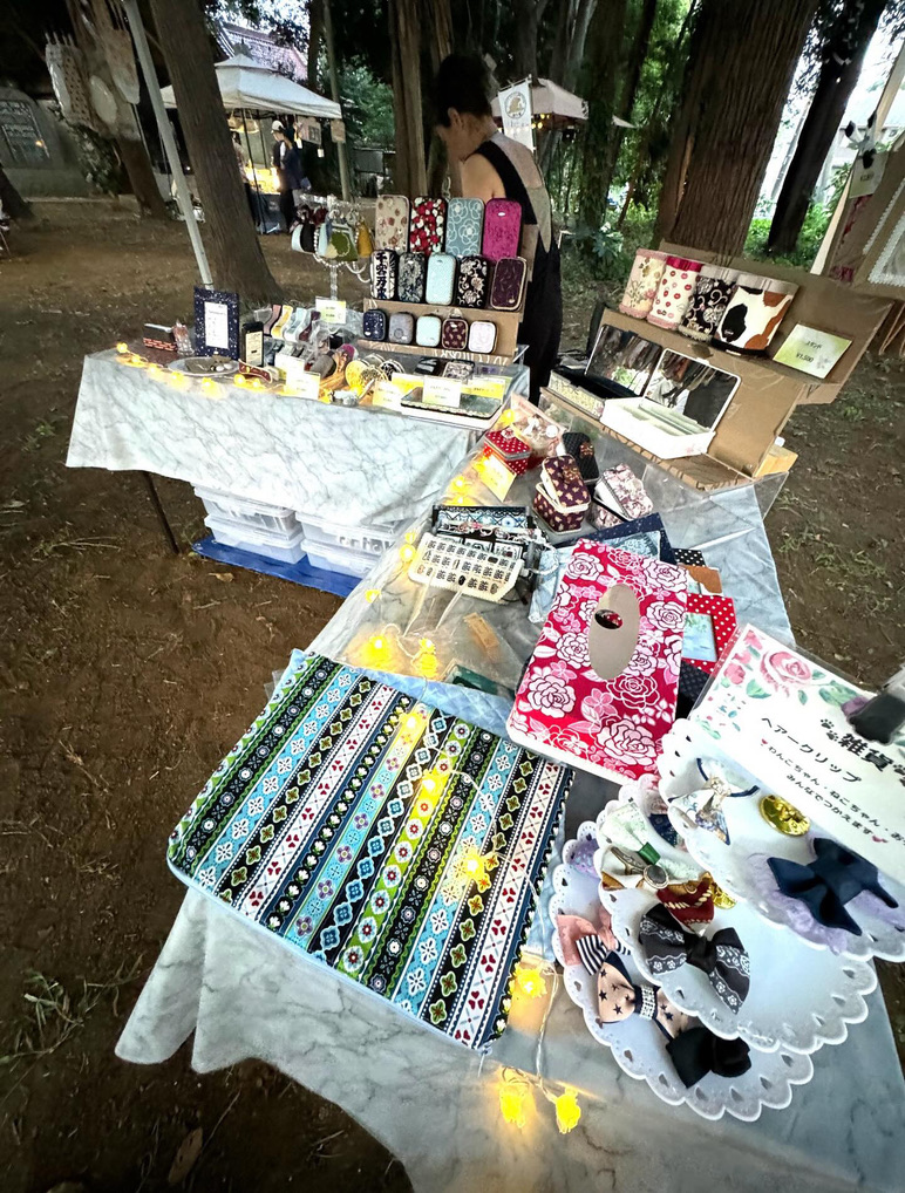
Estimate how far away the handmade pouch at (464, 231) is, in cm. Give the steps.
Opposite edges: (465, 198), (460, 258)
Actual span ≈ 24.5 cm
Span in pixels = sqrt((465 - 460)^2 + (258 - 198)^2) = 60 px
Focal length ≈ 530 px
Depth = focal length * actual span / span in pixels = 530 * 24.5 / 60 = 216.4 cm
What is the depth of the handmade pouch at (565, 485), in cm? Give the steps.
Opposite edges: (564, 455), (564, 515)
Actual span ≈ 17.8 cm
Span in pixels = 515 - 455 = 60 px
Depth = focal length * actual span / span in pixels = 530 * 17.8 / 60 = 157.2 cm
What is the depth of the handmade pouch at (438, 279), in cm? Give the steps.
Opposite edges: (443, 253), (438, 305)
Actual span ≈ 22.2 cm
Span in pixels = sqrt((443 - 438)^2 + (305 - 253)^2) = 52 px
Depth = focal length * actual span / span in pixels = 530 * 22.2 / 52 = 226.3 cm
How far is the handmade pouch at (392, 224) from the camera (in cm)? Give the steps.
Opposite edges: (393, 195), (390, 250)
Actual span ≈ 24.0 cm
Span in pixels = sqrt((393 - 390)^2 + (250 - 195)^2) = 55 px
Depth = focal length * actual span / span in pixels = 530 * 24.0 / 55 = 231.3 cm
